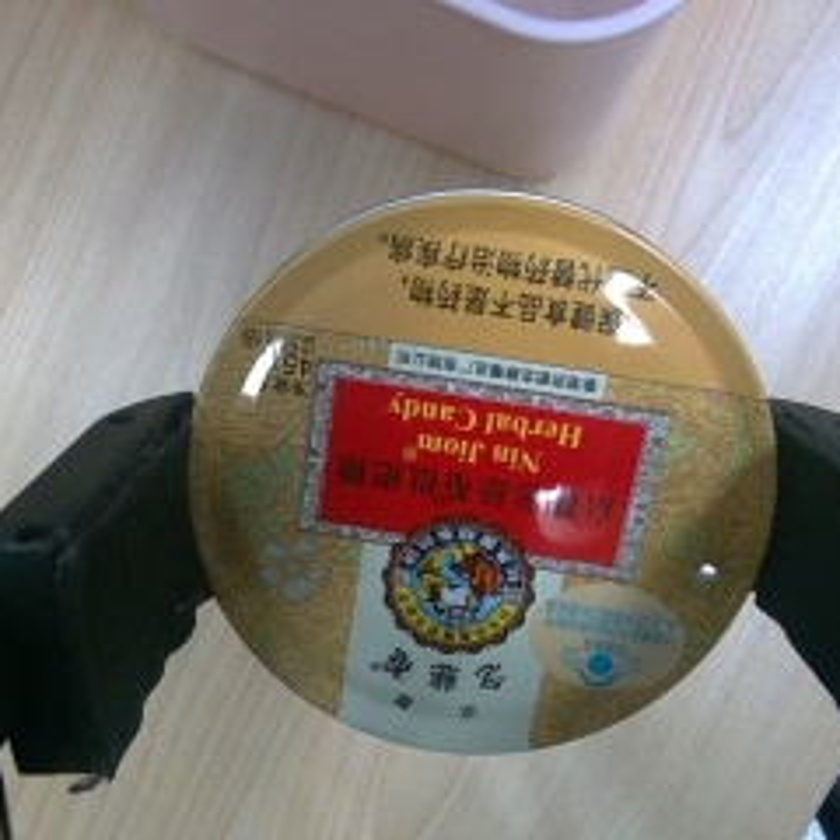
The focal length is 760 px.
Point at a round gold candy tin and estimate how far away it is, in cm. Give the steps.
Pixel: (481, 446)
Edge pixels: (194, 472), (771, 472)
Span in the image = 771 - 194 = 577 px
Real span ≈ 6.7 cm
Distance from the camera = focal length · real span / span in the image = 760 · 6.7 / 577 = 8.8 cm
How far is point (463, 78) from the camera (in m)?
0.153
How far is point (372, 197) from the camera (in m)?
0.244
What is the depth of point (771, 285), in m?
0.234
